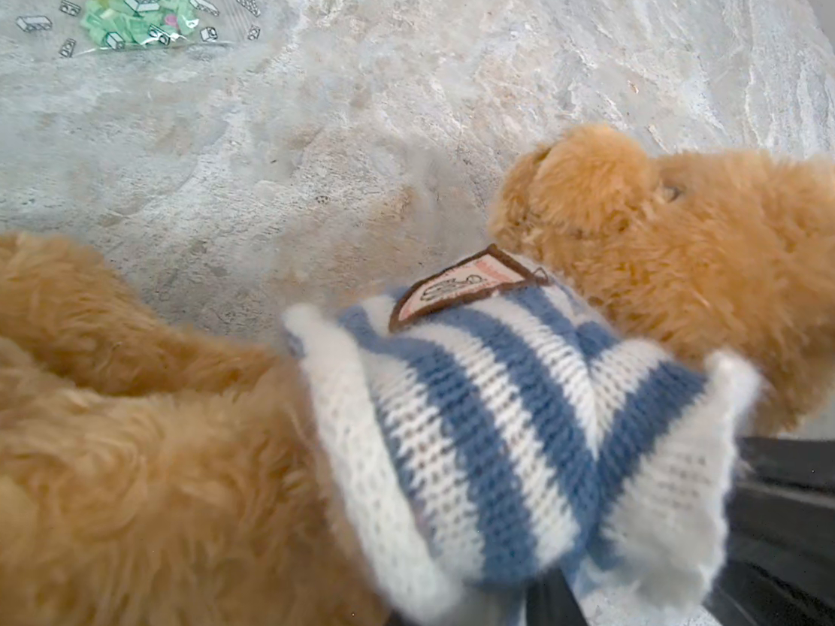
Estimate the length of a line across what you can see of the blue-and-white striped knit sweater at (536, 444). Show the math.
Actual span ≈ 6.5 cm
Edge pixels: (340, 495), (757, 389)
Span in the image = √((757 − 340)² + (495 − 389)²) = 430 px
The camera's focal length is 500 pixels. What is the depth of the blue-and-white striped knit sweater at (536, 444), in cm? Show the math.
Depth = focal length × actual span / span in the image = 500 × 6.5 / 430 = 7.6 cm
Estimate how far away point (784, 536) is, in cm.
7.9
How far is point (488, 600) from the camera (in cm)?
7.5
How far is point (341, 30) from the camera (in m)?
0.293
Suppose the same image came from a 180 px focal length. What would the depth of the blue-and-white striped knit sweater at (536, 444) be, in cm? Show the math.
Depth = focal length × actual span / span in the image = 180 × 6.5 / 430 = 2.7 cm
